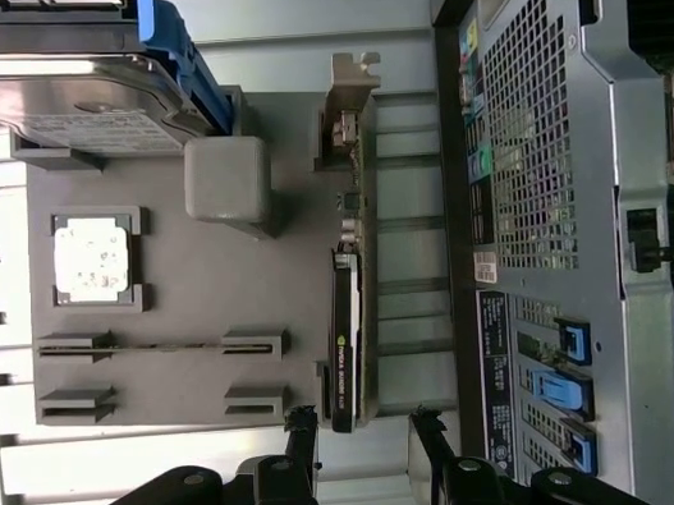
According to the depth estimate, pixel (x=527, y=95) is 218 millimeters from the camera.
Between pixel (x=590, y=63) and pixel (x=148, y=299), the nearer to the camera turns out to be pixel (x=590, y=63).
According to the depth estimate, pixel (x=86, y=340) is 289 millimeters from the camera.
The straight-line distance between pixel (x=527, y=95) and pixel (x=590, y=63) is 52 millimeters.
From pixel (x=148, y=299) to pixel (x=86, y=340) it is 43 millimeters.
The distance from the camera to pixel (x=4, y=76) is 174 millimeters.
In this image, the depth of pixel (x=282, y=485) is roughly 91 millimeters.
